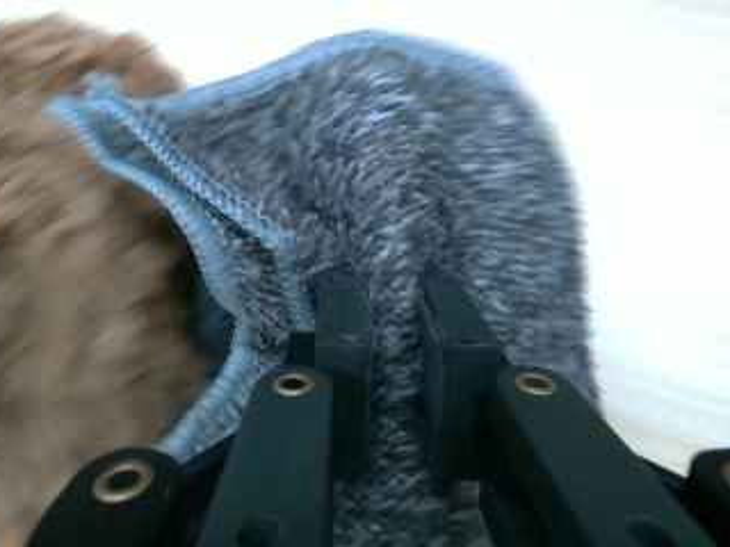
How far does the camera sit from pixel 571,67?
230 millimetres
am i right that pixel 336,336 is further from camera than pixel 722,256
(Y/N)
N
Tell me how far it is between pixel 646,119 and pixel 571,67.
41 millimetres
Q: distance between pixel 722,256 and pixel 245,338?
183 millimetres
Is the separation between pixel 703,210 and the camera under 130 millimetres? (Y/N)
N
How far off is pixel 646,119 from whoever took this picture?
218 millimetres
